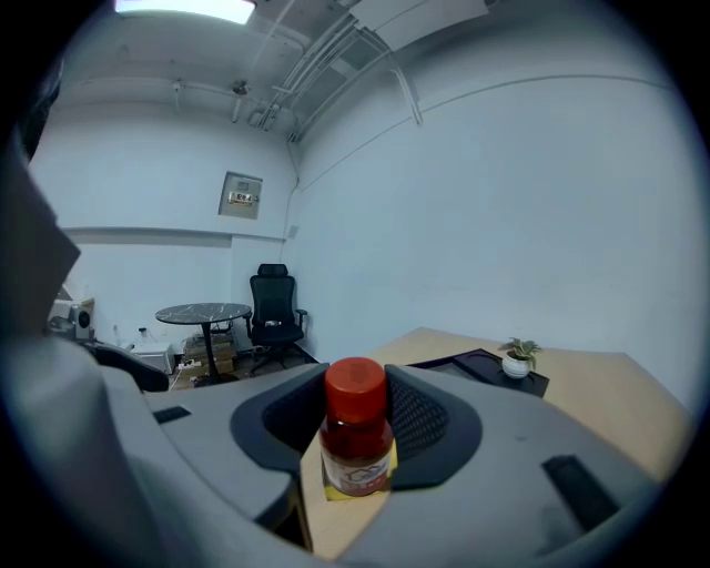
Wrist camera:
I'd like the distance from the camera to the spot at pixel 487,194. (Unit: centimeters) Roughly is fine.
63 cm

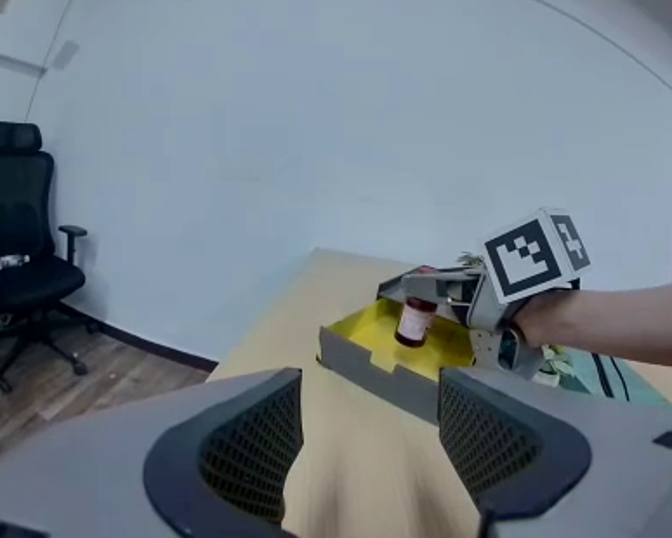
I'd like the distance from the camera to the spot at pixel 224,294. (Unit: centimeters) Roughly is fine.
119 cm

